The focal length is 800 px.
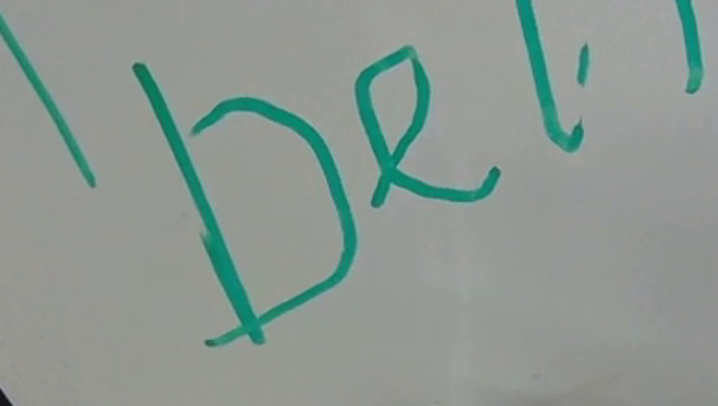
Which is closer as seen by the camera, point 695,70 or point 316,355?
point 695,70

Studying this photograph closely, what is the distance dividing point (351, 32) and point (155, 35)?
0.036m

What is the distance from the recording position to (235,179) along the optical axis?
6.45 inches

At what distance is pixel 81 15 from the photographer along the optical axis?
0.524 ft

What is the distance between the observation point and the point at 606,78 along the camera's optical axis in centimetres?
15.1

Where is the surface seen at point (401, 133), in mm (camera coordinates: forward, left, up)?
(158, -9, 13)

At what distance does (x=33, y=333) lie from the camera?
17.6 cm

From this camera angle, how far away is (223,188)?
0.540 feet

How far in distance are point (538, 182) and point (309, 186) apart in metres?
0.046

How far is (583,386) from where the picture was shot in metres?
0.166

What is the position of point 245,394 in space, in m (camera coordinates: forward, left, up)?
(0.175, 0.024, -0.042)

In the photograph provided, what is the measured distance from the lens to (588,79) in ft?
0.498

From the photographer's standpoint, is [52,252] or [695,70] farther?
[52,252]

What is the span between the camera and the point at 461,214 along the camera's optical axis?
0.527 feet

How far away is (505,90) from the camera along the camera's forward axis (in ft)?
0.506

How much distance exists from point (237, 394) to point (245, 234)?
0.036 meters

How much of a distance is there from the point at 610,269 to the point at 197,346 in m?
0.088

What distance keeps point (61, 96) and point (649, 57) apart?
11.2cm

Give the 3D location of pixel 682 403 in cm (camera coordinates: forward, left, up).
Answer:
(16.4, -7.1, -4.4)

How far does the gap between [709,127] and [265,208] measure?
0.294 ft
